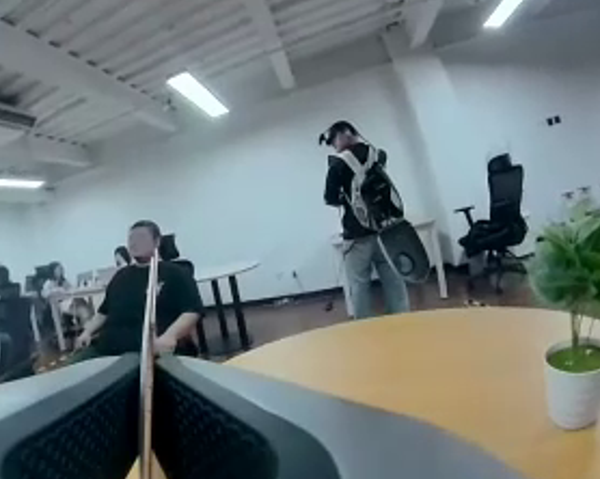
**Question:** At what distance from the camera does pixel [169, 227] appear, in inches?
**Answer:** The camera is 176.5 in from pixel [169, 227].

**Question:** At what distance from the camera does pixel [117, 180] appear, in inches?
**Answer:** The camera is 175.6 in from pixel [117, 180].

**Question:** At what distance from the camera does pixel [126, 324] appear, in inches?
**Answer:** The camera is 62.5 in from pixel [126, 324].

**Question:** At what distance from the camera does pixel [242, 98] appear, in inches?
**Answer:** The camera is 168.1 in from pixel [242, 98].

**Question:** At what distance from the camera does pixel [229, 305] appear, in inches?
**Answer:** The camera is 169.7 in from pixel [229, 305].

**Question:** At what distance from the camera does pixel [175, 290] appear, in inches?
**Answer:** The camera is 66.0 in from pixel [175, 290].

